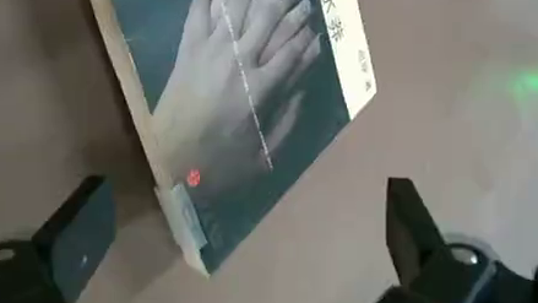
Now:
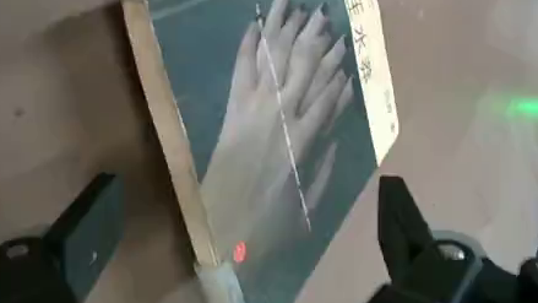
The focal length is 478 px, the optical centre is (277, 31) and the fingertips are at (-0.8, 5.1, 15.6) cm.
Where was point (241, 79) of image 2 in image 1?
[194, 27]
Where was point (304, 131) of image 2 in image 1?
[264, 80]
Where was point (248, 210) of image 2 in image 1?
[202, 143]
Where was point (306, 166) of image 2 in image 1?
[267, 111]
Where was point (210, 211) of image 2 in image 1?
[160, 138]
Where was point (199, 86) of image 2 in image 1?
[150, 28]
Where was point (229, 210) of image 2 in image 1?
[182, 140]
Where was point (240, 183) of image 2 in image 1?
[194, 118]
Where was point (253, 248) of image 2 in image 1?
[208, 177]
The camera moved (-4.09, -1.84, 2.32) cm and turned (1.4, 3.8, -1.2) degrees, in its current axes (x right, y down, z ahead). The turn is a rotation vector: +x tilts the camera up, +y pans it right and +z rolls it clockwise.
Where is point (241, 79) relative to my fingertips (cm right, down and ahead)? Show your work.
Same point in image 1: (194, 27)
Lens distortion: small
Without the rotation = (194, 27) rotated by (-1.4, -3.8, 1.2) degrees = (161, 37)
Shift in x = 161 - 241 = -80 px
Pixels from centre = 161 - 277 = -116 px
Depth = (focal length · move right - pixels from centre · move ahead) / shift = (478 · (-4.09) - (-116) · 2.32) / (-80) = (-1955.02 - (-269.12)) / (-80) = -1685.9 / (-80) = 21.1 cm
Right of the camera = (x - centre x) · depth / focal length = (241 - 277) · 21.1 / 478 = -1.6 cm
Down from the camera = (y - centre y) · depth / focal length = (79 - 31) · 21.1 / 478 = 2.1 cm
From the fingertips = (right, down, depth) - fingertips = (-1.6, 2.1, 21.1) - (-0.8, 5.1, 15.6) = (-0.8, -3.0, 5.5) cm
Between the fingers? no
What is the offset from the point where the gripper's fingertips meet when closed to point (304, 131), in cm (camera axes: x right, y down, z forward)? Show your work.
Same point in image 1: (264, 80)
Lens distortion: small
Without the rotation = (264, 80) rotated by (-1.4, -3.8, 1.2) degrees = (231, 91)
Shift in x = 231 - 304 = -73 px
Pixels from centre = 231 - 277 = -46 px
Depth = (focal length · move right - pixels from centre · move ahead) / shift = (478 · (-4.09) - (-46) · 2.32) / (-73) = (-1955.02 - (-106.72)) / (-73) = -1848.3 / (-73) = 25.3 cm
Right of the camera = (x - centre x) · depth / focal length = (304 - 277) · 25.3 / 478 = 1.4 cm
Down from the camera = (y - centre y) · depth / focal length = (131 - 31) · 25.3 / 478 = 5.3 cm
From the fingertips = (right, down, depth) - fingertips = (1.4, 5.3, 25.3) - (-0.8, 5.1, 15.6) = (2.2, 0.2, 9.7) cm
Between the fingers? no
